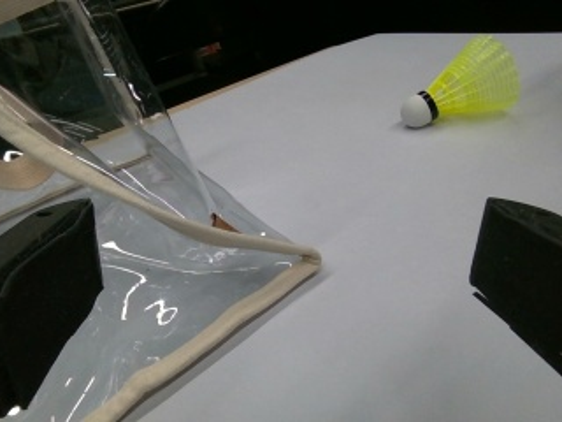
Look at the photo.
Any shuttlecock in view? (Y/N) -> Y
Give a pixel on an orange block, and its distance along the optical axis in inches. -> There isn't an orange block in this view.
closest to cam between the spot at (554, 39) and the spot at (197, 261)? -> the spot at (197, 261)
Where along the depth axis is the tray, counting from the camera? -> I can't see the tray here.
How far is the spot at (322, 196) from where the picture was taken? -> ~10.4 inches
